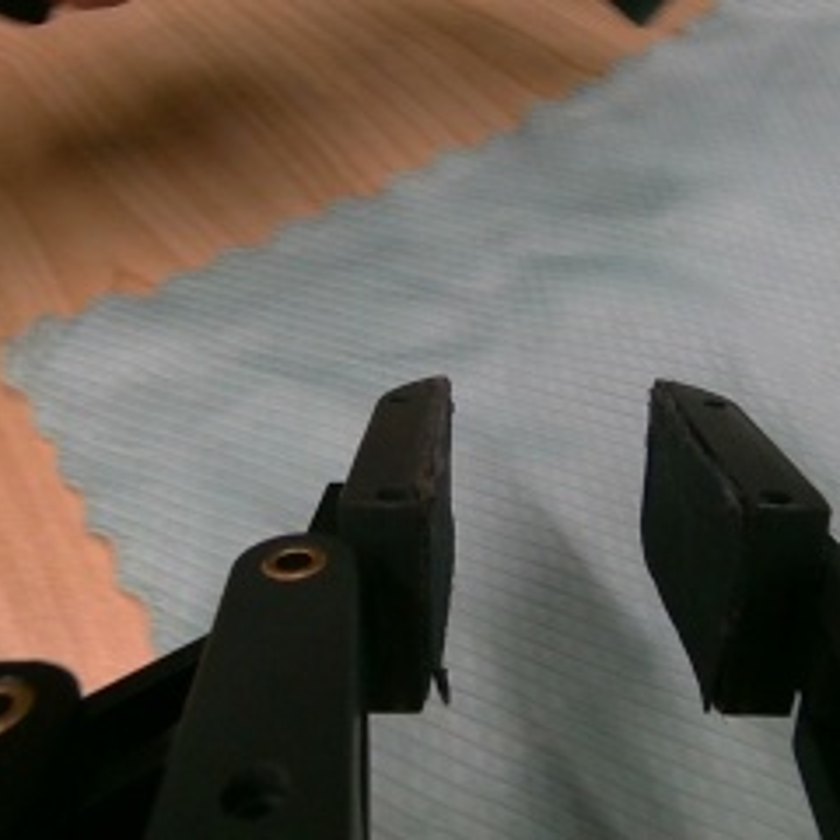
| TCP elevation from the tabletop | 2.2 cm. |
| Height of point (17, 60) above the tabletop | 0.0 cm. |
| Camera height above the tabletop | 12.1 cm. |
